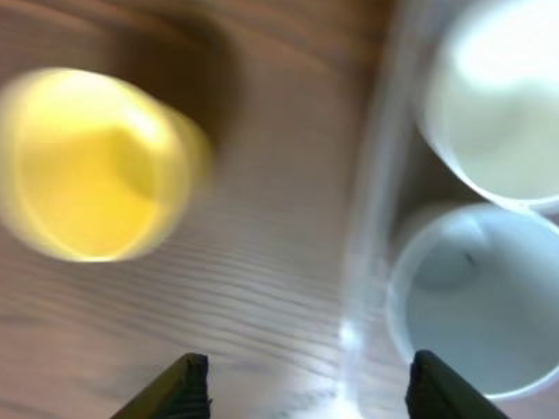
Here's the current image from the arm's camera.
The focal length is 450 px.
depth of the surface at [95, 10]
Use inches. 10.1 inches
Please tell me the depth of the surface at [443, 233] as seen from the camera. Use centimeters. 25.1 centimeters
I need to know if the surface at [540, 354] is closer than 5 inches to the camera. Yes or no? no
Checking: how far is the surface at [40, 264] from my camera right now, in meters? 0.287 meters
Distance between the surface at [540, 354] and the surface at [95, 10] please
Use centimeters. 28.2 centimeters
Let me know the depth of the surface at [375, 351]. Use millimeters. 270 millimeters
